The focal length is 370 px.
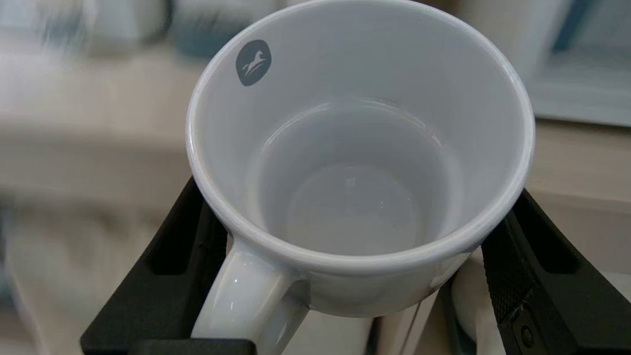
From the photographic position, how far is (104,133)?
36.7 cm

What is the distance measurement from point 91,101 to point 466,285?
65.7cm

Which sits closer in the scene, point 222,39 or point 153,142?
point 153,142

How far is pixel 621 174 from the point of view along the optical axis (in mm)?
377

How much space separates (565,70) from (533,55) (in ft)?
0.135

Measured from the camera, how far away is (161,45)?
58.7 centimetres

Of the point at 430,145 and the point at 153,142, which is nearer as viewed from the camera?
the point at 430,145

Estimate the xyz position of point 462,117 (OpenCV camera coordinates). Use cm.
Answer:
(4.3, -1.8, 10.8)

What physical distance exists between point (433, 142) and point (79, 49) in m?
0.581

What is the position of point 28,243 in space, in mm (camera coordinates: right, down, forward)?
(-525, 121, 672)

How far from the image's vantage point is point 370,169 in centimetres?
13.8

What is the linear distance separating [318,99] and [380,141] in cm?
2.7

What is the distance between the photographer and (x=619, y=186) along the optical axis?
360 millimetres

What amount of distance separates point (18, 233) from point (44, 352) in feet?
0.721

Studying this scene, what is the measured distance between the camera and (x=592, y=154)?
406mm

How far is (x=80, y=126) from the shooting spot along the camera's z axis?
37.4 cm

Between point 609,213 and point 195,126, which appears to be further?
point 609,213

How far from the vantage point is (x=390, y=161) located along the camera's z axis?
0.440ft

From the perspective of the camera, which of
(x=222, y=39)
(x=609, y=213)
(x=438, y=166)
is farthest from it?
(x=222, y=39)

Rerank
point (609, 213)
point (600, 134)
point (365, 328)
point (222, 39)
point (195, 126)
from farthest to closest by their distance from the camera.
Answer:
point (365, 328) > point (222, 39) > point (600, 134) > point (609, 213) > point (195, 126)

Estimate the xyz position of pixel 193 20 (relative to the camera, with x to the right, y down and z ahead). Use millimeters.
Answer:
(-180, -232, 548)

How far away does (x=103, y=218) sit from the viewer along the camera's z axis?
2.224 feet

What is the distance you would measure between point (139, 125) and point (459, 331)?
2.193 feet
